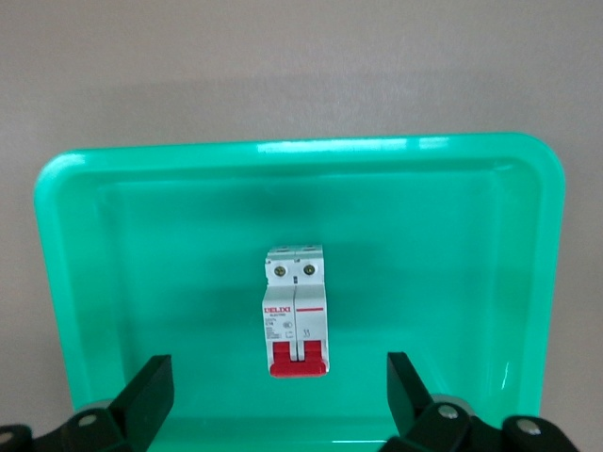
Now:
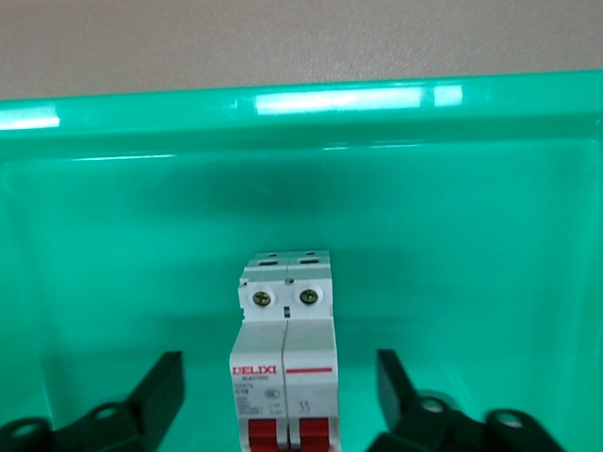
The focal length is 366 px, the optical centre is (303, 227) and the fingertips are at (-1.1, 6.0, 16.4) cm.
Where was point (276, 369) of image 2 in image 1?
[290, 309]
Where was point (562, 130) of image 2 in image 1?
[472, 166]
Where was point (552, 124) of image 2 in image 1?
[464, 163]
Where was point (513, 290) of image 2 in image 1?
[448, 271]
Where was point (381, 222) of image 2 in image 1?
[357, 225]
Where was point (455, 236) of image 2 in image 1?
[407, 234]
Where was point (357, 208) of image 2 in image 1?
[341, 216]
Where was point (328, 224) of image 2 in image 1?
[321, 226]
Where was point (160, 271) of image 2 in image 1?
[207, 258]
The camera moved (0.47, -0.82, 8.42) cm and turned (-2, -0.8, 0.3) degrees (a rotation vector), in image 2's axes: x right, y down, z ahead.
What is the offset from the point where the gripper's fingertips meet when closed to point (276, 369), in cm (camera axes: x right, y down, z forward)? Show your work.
Match in image 1: (290, 309)
Lens distortion: small
Corrected for the turn = (290, 309) rotated by (2, 0.8, -0.3) degrees = (296, 296)
Parallax in y = 296 - 369 = -73 px
Pixels from centre = 296 - 227 = 69 px
Depth = (focal length * move down - pixels from centre * move ahead) / parallax = (366 * (-0.82) - 69 * 8.42) / (-73) = (-300.12 - 580.98) / (-73) = -881.1 / (-73) = 12.1 cm
Right of the camera = (x - centre x) * depth / focal length = (276 - 303) * 12.1 / 366 = -0.9 cm
Down from the camera = (y - centre y) * depth / focal length = (369 - 227) * 12.1 / 366 = 4.7 cm
From the fingertips = (right, down, depth) - fingertips = (-0.9, 4.7, 12.1) - (-1.1, 6.0, 16.4) = (0.2, -1.3, -4.3) cm
Is that point where the fingertips would close? maybe
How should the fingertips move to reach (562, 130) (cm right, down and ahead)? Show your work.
Match in image 1: (472, 166)
Lens distortion: small
Corrected for the turn = (472, 166) rotated by (2, 0.8, -0.3) degrees = (479, 151)
Parallax in x = 479 - 562 = -83 px
Pixels from centre = 479 - 303 = 176 px
Depth = (focal length * move right - pixels from centre * move ahead) / parallax = (366 * 0.47 - 176 * 8.42) / (-83) = (172.02 - 1481.92) / (-83) = -1309.9 / (-83) = 15.8 cm
Right of the camera ~ 11.3 cm
Down from the camera ~ -4.3 cm
From the fingertips = (right, down, depth) - fingertips = (11.3, -4.3, 15.8) - (-1.1, 6.0, 16.4) = (12.4, -10.3, -0.6) cm
Is that point where the fingertips would close? no
